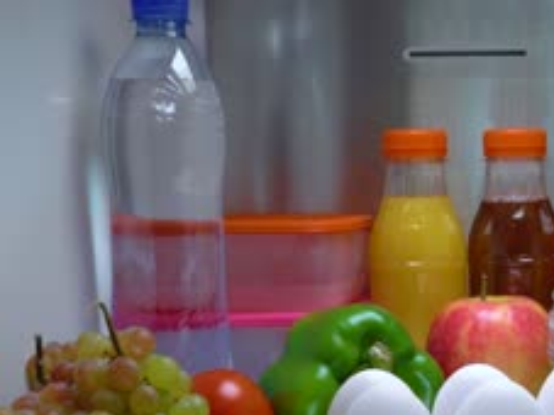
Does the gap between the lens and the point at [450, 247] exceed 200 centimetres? No.
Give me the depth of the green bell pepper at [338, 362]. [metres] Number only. 1.123
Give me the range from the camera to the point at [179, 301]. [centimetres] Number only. 119.8
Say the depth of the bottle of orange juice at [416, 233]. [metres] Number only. 1.255
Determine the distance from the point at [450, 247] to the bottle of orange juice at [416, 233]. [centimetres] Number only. 2.1
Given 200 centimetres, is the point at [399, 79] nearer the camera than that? Yes.
